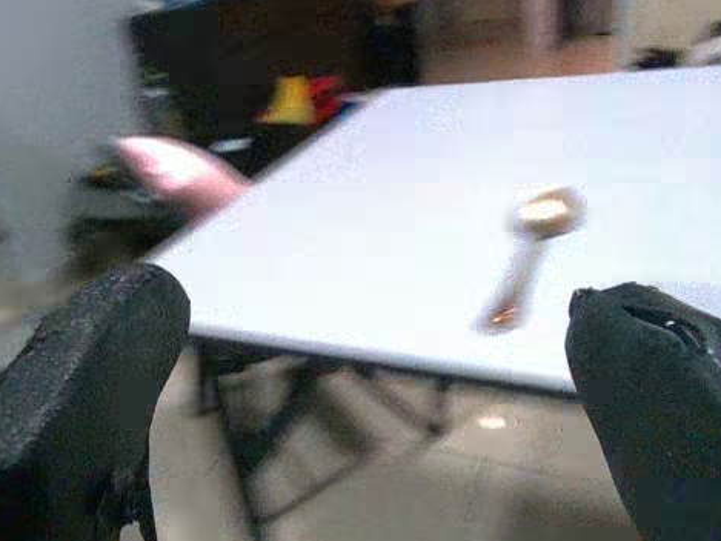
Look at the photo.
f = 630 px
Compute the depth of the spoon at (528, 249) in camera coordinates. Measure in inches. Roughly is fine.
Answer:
19
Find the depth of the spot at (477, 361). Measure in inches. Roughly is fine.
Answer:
15
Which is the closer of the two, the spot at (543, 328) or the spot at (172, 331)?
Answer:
spot at (172, 331)
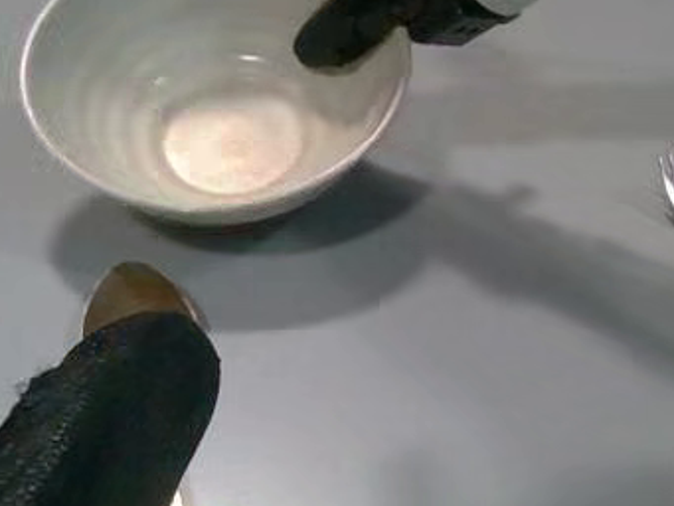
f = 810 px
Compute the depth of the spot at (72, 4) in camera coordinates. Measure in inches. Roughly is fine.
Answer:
14
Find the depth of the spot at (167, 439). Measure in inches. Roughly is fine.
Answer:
3
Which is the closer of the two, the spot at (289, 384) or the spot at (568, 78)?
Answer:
spot at (289, 384)
